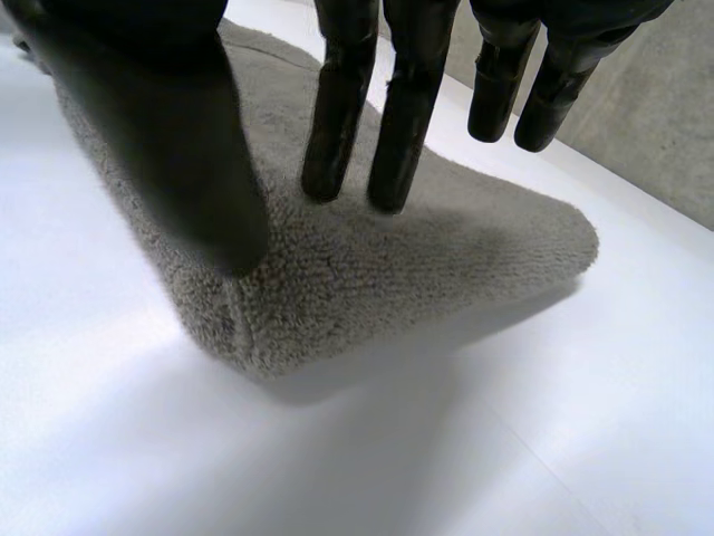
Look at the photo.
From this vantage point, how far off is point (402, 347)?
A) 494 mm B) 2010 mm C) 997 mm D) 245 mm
D
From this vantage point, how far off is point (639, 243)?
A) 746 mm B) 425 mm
B
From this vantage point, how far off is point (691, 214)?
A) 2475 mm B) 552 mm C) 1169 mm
B
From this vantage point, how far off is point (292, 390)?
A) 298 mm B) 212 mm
B
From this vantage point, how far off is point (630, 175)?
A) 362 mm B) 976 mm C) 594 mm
C
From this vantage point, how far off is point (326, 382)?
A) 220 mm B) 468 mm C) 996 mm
A
